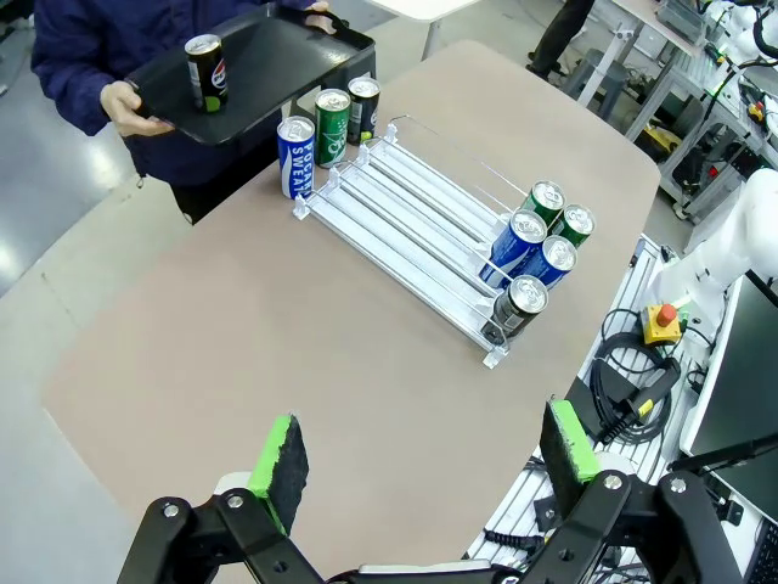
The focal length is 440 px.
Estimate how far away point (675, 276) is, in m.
0.84
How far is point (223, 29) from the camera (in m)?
0.66
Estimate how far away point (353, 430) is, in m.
0.54
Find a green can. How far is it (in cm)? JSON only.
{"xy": [333, 102], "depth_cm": 60.3}
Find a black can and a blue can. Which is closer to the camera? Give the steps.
Black can: at (203, 49), depth ≈ 49.3 cm
Blue can: at (296, 130), depth ≈ 57.4 cm
Compare the depths: 49.3 < 57.4
Answer: black can
